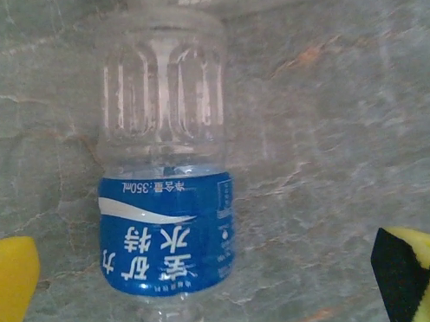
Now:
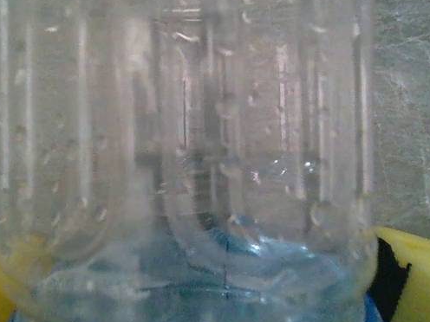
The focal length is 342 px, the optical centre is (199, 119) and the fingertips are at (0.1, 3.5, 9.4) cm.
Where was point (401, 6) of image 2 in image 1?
[251, 64]
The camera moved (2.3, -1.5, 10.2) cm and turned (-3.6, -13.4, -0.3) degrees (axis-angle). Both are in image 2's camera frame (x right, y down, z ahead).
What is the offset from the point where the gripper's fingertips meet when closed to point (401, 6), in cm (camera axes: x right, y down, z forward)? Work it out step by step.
Same point in image 1: (251, 64)
Lens distortion: small
With the camera's turn undone = (251, 64) rotated by (3.6, 13.4, 0.3) degrees = (339, 38)
Shift in x = 339 - 401 = -62 px
Pixels from centre = 339 - 199 = 140 px
Depth = (focal length * move right - pixels from centre * move ahead) / shift = (342 * 2.3 - 140 * 10.2) / (-62) = (786.6 - 1428) / (-62) = -641.4 / (-62) = 10.3 cm
Right of the camera = (x - centre x) * depth / focal length = (401 - 199) * 10.3 / 342 = 6.1 cm
Down from the camera = (y - centre y) * depth / focal length = (6 - 119) * 10.3 / 342 = -3.4 cm
Offset = (right, down, depth) - fingertips = (6.1, -3.4, 10.3) - (0.1, 3.5, 9.4) = (6.0, -6.9, 0.9) cm
Between the fingers? no
